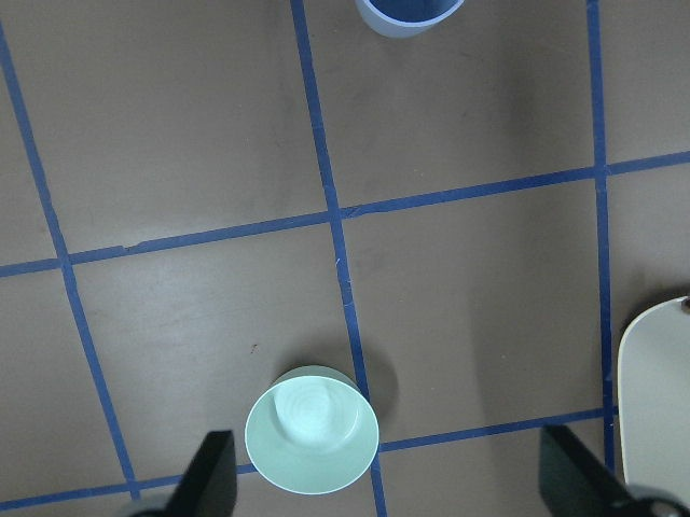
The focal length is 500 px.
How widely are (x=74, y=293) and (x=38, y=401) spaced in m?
0.119

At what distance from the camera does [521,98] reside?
42.2 centimetres

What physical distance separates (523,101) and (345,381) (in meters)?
0.283

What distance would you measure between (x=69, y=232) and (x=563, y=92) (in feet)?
1.451

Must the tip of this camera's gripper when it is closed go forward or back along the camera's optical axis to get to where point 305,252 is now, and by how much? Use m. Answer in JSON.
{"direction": "forward", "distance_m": 0.289}

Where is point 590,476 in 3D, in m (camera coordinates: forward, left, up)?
(0.116, -0.056, -0.051)

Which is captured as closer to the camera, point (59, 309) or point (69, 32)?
point (69, 32)

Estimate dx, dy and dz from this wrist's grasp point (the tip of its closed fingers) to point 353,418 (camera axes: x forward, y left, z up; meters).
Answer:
(0.323, 0.006, -0.097)

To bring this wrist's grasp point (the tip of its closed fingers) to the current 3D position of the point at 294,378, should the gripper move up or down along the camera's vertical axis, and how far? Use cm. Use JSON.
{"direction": "down", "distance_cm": 4.6}

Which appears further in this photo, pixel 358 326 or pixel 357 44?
pixel 358 326

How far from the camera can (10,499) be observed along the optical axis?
1.652 feet

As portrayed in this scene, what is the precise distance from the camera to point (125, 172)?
0.430 m

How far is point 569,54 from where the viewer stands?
0.414 m

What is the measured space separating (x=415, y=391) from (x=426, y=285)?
0.106m

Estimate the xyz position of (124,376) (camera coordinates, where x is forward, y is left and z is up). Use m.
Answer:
(0.474, 0.211, -0.112)

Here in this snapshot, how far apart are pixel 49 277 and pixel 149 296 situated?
9.0 centimetres

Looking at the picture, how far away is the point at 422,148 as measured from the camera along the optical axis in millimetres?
430

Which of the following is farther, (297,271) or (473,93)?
(297,271)

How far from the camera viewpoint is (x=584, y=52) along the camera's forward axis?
0.414m

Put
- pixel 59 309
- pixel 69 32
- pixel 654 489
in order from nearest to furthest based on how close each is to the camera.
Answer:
pixel 69 32, pixel 59 309, pixel 654 489

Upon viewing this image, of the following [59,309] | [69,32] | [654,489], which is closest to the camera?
[69,32]

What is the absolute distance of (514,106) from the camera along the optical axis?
0.423 metres

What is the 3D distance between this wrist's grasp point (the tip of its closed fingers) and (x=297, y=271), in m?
0.302

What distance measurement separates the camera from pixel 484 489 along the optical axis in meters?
0.511

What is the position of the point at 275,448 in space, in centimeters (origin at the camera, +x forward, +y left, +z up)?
(47.5, 6.8, -18.0)

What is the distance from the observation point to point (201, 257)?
44.9 cm

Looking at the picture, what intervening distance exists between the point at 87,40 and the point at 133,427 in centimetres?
35.1
